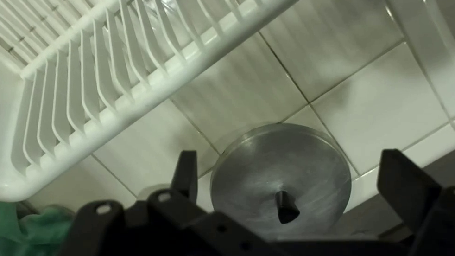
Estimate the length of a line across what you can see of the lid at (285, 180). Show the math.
Physical size ≈ 14.9 cm
Endpoints: (227, 147), (342, 213)
Size in pixels = √((342 − 227)² + (213 − 147)²) = 133 px
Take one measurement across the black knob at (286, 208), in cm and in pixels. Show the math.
Physical size ≈ 3.2 cm
Endpoints: (279, 191), (291, 221)
Size in pixels = √((291 − 279)² + (221 − 191)²) = 32 px
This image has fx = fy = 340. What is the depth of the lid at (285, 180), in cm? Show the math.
Depth = focal length × physical size ÷ size in pixels = 340 × 14.9 ÷ 133 = 38.1 cm
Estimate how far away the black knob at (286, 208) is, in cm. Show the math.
Depth = focal length × physical size ÷ size in pixels = 340 × 3.2 ÷ 32 = 34.0 cm
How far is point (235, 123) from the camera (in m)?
0.360
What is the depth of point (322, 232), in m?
0.385
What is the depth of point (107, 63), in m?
0.269
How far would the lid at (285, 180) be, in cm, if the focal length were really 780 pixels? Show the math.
Depth = focal length × physical size ÷ size in pixels = 780 × 14.9 ÷ 133 = 87.4 cm
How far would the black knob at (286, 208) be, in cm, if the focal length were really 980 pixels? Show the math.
Depth = focal length × physical size ÷ size in pixels = 980 × 3.2 ÷ 32 = 98.0 cm
